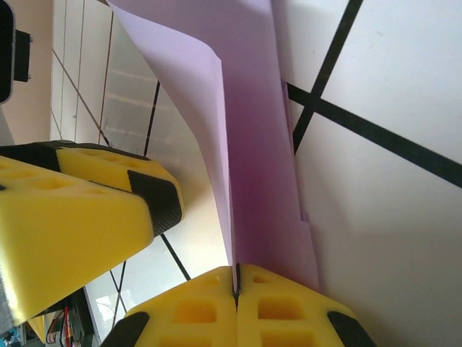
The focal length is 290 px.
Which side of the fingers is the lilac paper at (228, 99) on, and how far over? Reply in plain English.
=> 0.003m to the left, approximately.
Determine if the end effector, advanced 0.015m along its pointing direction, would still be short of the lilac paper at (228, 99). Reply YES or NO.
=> YES
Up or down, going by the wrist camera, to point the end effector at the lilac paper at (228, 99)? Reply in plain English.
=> In the picture, up.
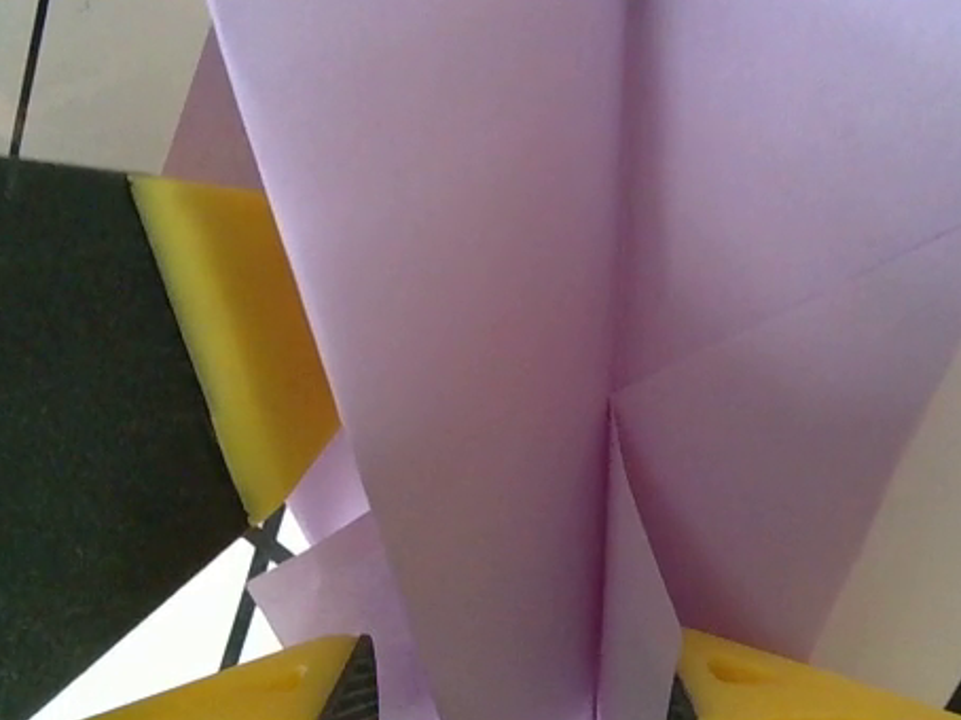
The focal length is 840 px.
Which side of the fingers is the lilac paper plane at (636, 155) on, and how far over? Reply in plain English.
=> 0.015m to the right, approximately.
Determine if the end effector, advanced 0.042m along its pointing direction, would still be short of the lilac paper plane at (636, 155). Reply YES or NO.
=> NO
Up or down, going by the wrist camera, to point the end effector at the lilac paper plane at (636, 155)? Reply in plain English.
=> In the picture, up.
